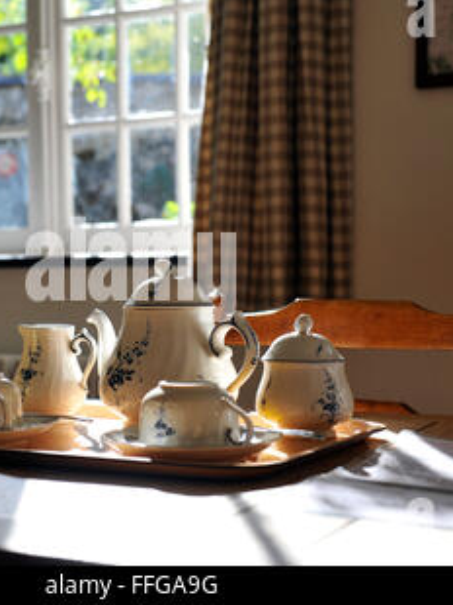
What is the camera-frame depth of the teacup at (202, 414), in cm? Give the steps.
Edge pixels: (137, 426), (254, 426)
Real span across the line of sight ≈ 11.2 cm
Span in the image = 254 − 137 = 117 px
Focal length ≈ 910 px
Depth = focal length × real span / span in the image = 910 × 11.2 / 117 = 87.1 cm
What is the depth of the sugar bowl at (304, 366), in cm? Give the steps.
Edge pixels: (304, 313), (304, 431)
Real span across the line of sight ≈ 13.0 cm
Span in the image = 431 − 313 = 118 px
Depth = focal length × real span / span in the image = 910 × 13.0 / 118 = 100.3 cm
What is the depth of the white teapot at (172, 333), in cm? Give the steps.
Edge pixels: (98, 380), (258, 339)
Real span across the line of sight ≈ 18.6 cm
Span in the image = √((258 − 98)² + (380 − 339)²) = 165 px
Depth = focal length × real span / span in the image = 910 × 18.6 / 165 = 102.6 cm
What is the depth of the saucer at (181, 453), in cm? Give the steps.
Edge pixels: (102, 441), (278, 440)
Real span across the line of sight ≈ 16.6 cm
Span in the image = √((278 − 102)² + (441 − 440)²) = 176 px
Depth = focal length × real span / span in the image = 910 × 16.6 / 176 = 85.8 cm
